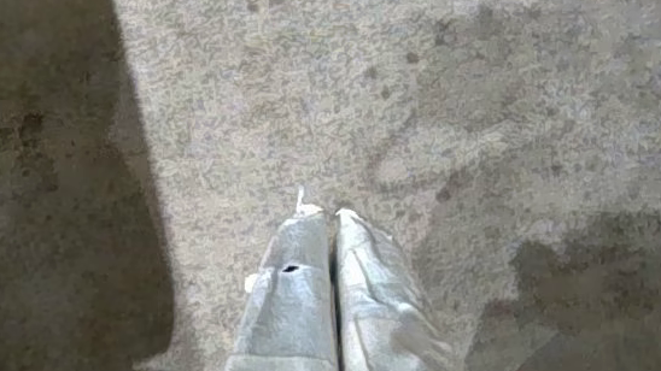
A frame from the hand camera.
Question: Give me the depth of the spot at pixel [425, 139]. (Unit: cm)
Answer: The spot at pixel [425, 139] sits about 49.8 centimetres away.

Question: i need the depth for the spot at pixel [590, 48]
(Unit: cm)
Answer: It's about 49.8 centimetres away.

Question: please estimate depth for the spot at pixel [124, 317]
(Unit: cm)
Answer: Maybe 49.7 centimetres.

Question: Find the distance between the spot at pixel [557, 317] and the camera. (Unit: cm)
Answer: It's roughly 51.5 centimetres from the lens.

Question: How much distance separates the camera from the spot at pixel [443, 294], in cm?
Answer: Roughly 51.0 centimetres.

